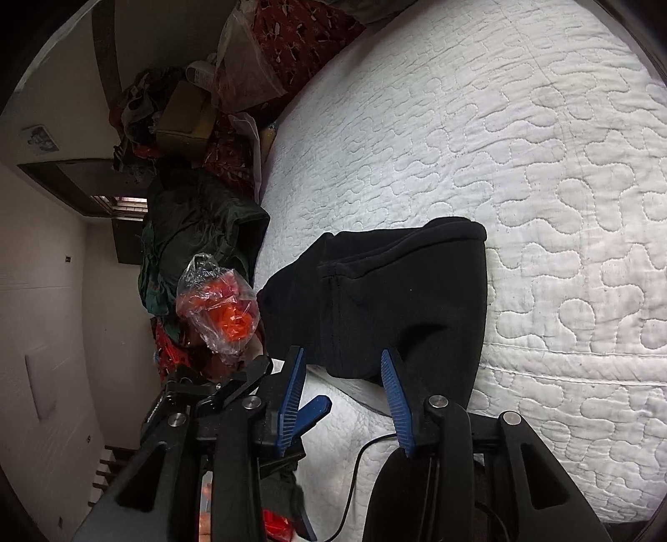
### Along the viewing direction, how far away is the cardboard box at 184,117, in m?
About 0.634 m from the camera.

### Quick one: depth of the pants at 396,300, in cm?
15.8 cm from the camera.

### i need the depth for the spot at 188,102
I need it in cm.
It's 62.2 cm away.

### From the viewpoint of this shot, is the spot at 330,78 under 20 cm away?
Nope.

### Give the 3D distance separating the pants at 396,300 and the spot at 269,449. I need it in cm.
About 11.8 cm.

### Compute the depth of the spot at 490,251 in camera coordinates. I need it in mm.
Somewhere near 132 mm.

